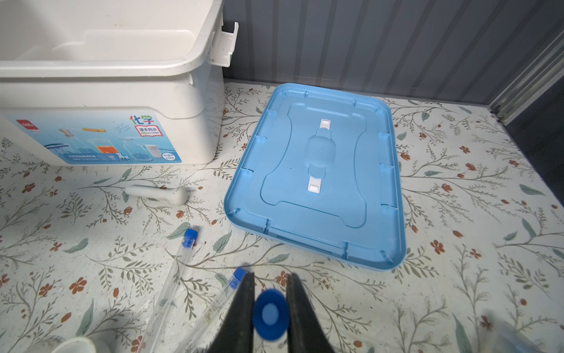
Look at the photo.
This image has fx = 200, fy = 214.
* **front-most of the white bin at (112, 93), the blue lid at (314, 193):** white bin
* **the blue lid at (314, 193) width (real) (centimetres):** 25
